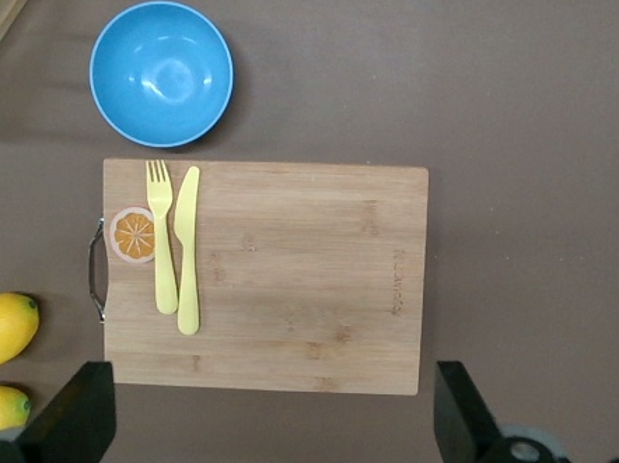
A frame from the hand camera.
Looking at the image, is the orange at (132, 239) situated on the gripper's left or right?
left
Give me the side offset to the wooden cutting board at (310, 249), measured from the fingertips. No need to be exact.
1 cm right
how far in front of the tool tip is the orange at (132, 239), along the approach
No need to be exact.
39 cm
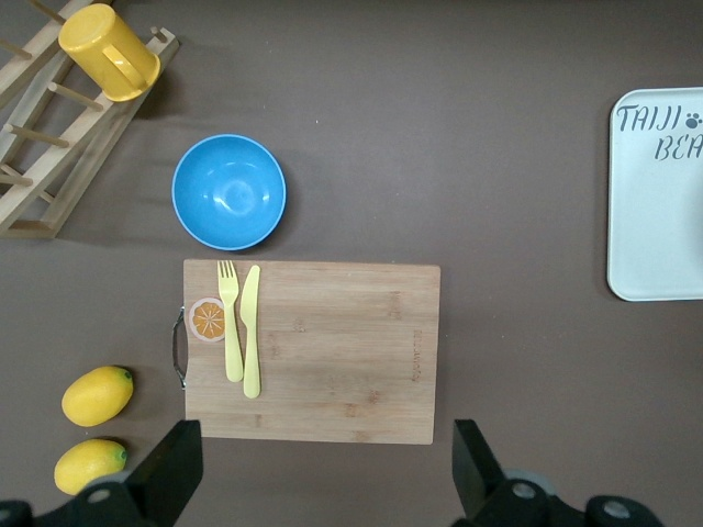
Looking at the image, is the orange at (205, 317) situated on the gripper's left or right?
left
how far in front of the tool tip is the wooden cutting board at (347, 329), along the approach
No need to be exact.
39 cm
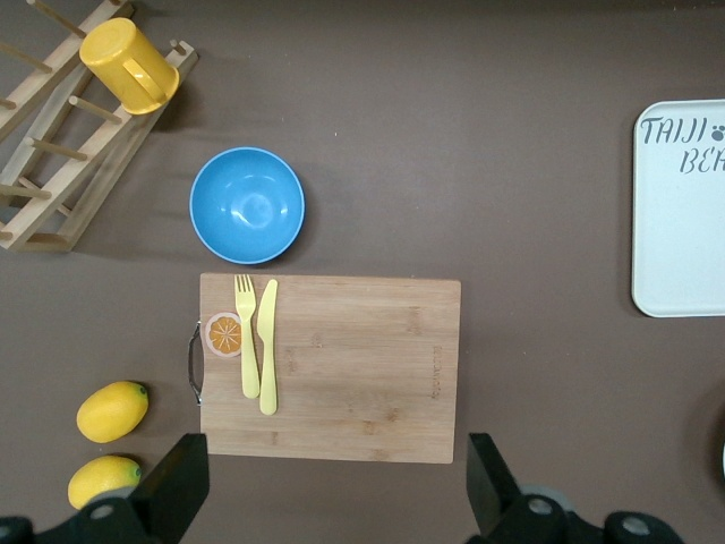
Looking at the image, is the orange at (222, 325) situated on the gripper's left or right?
left
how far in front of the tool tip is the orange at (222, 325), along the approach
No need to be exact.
39 cm
